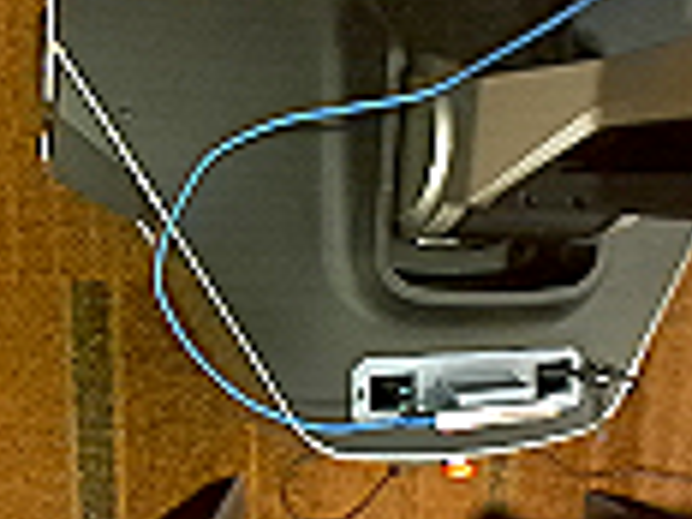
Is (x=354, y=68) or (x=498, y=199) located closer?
(x=498, y=199)

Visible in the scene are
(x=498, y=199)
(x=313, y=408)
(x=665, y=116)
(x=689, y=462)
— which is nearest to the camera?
(x=665, y=116)

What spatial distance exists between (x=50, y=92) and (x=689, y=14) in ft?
1.852

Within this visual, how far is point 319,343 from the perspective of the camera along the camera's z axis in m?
0.391

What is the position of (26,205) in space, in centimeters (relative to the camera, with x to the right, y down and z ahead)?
(-37.1, -6.3, 60.9)

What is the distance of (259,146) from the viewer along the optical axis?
369mm

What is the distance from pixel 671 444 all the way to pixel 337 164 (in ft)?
3.275

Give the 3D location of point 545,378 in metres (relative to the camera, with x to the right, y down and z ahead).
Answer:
(0.170, 0.102, 0.471)

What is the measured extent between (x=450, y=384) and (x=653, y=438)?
0.804 m

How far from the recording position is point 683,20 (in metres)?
0.533

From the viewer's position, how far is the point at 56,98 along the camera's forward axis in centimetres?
34.5

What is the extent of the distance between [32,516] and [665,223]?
792 mm

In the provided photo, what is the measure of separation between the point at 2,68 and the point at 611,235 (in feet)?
2.132

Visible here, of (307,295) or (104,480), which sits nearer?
(307,295)

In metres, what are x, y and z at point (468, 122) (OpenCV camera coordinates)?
(0.071, -0.080, 0.321)

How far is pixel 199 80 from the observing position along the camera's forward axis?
36.2 cm

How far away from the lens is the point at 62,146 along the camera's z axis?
0.386m

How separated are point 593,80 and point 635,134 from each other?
1.51 inches

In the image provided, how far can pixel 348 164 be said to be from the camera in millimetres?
378

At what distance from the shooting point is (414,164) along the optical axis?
35.4 cm

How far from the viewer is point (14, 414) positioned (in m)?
0.633

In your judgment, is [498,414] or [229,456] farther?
[229,456]

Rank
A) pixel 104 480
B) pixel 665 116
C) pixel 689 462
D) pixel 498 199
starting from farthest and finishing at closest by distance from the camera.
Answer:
1. pixel 689 462
2. pixel 104 480
3. pixel 498 199
4. pixel 665 116
